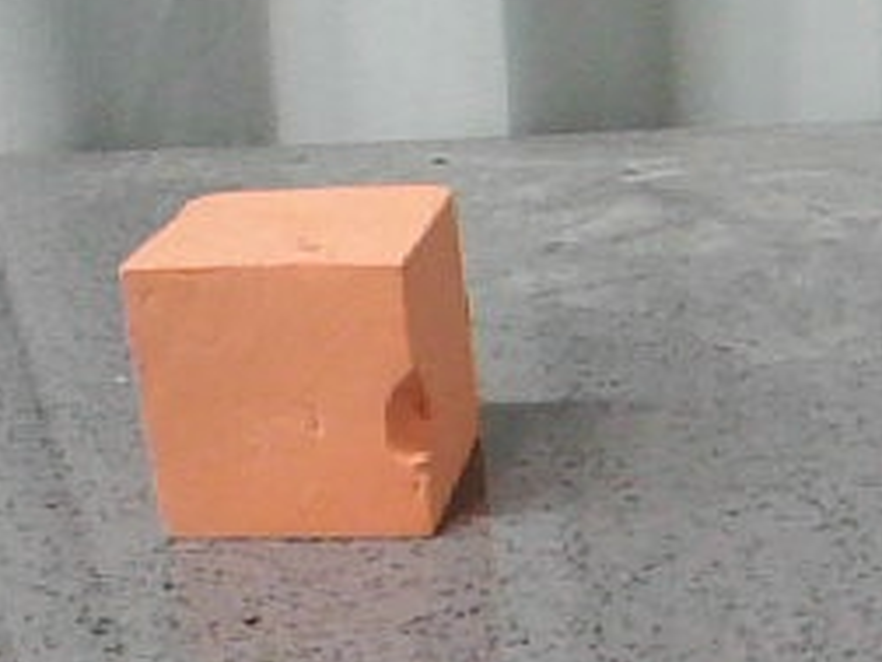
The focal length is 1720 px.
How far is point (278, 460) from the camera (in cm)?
36.9
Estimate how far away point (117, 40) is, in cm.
70.6
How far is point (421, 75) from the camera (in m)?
0.71
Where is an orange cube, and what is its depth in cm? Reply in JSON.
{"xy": [295, 316], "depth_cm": 35.4}
